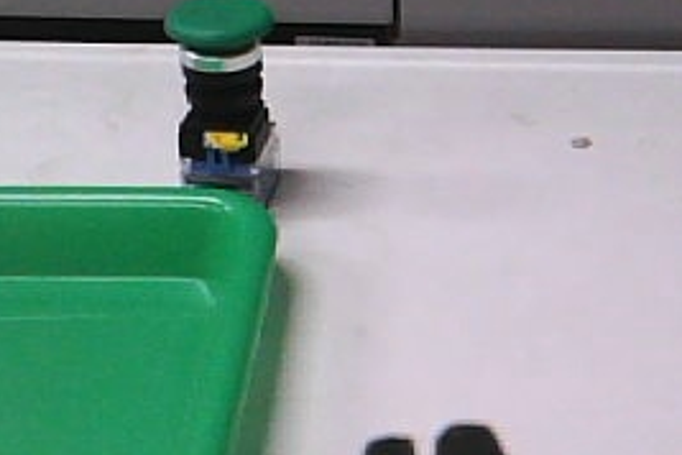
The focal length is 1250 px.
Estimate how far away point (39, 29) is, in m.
0.613
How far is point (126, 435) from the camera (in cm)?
36.8
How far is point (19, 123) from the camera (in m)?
0.533
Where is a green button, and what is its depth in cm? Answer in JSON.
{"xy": [215, 24], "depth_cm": 43.9}
